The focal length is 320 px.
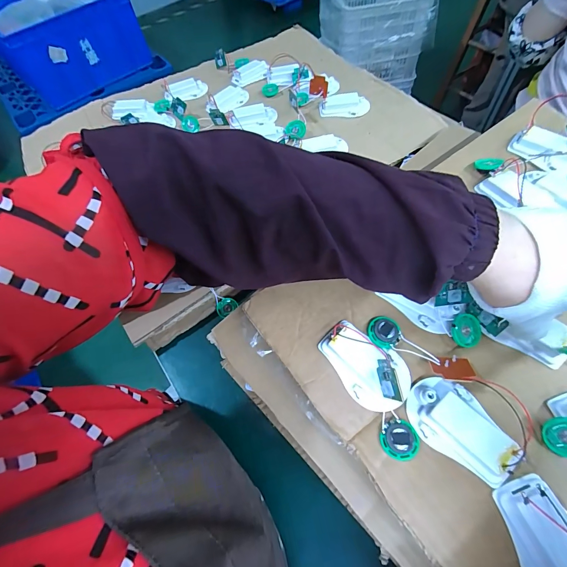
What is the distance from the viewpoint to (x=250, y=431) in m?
0.355

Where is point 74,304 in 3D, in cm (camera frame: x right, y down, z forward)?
(-11.1, 1.1, 16.7)

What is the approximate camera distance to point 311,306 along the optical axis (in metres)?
0.304

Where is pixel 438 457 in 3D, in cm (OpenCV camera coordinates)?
(11.7, 13.2, 23.9)

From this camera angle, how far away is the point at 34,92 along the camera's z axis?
1.913 metres

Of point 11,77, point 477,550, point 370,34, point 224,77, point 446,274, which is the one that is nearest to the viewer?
point 446,274

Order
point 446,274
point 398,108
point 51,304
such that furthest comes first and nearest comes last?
point 398,108, point 446,274, point 51,304

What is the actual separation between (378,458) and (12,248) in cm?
26.9

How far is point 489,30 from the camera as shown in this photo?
4.060 feet

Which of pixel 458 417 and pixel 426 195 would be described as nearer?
pixel 426 195

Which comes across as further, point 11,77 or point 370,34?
point 11,77

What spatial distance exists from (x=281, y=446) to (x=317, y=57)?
67.9cm

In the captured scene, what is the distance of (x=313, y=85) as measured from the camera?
1.624 feet

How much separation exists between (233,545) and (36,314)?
0.548 ft

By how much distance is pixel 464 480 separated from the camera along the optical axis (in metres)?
0.230

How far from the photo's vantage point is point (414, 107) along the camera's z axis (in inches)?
19.30

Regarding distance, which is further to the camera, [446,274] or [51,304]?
[446,274]

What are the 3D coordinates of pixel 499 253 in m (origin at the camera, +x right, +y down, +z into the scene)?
(0.126, -0.017, 0.185)

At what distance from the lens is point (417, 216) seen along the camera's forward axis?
0.176m

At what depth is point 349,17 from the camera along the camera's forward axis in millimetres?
1130

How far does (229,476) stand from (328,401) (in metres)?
0.095

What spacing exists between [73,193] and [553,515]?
340 mm
